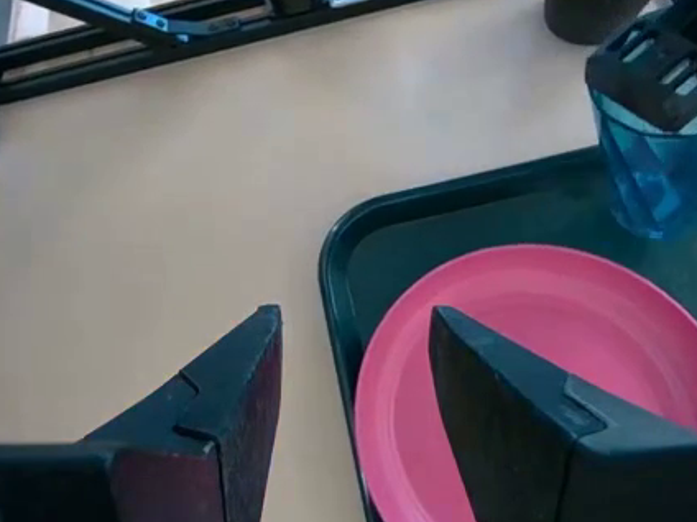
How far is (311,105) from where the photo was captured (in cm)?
56.7

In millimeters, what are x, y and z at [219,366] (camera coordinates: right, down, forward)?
(-18, 15, 75)

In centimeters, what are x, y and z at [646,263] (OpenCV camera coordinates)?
(24.6, 0.2, 44.9)

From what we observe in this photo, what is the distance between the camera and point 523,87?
54.4cm

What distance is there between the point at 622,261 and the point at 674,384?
0.350 ft

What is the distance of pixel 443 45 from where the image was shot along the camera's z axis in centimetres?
58.2

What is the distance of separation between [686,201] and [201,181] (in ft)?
1.396

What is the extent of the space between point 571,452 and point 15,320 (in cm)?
56.4

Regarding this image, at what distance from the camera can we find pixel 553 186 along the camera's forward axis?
19.15 inches

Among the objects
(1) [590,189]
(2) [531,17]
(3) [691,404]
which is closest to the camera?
(3) [691,404]

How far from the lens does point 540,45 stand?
565mm

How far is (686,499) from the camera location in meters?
0.047

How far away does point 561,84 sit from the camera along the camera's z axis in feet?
1.773

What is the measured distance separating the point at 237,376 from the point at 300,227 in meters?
0.439

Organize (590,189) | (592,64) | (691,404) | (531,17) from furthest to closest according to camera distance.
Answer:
(531,17) > (590,189) > (691,404) > (592,64)

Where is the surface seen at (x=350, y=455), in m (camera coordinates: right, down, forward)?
(0.001, 0.151, 0.415)

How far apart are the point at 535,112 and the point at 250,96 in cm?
30.1

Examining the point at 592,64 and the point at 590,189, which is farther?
the point at 590,189

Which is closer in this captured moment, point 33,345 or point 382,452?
point 382,452

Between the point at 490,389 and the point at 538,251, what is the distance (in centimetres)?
37.1

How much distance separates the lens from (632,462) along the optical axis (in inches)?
2.14

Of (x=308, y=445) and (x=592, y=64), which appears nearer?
(x=592, y=64)

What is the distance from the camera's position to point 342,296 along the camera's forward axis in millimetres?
460
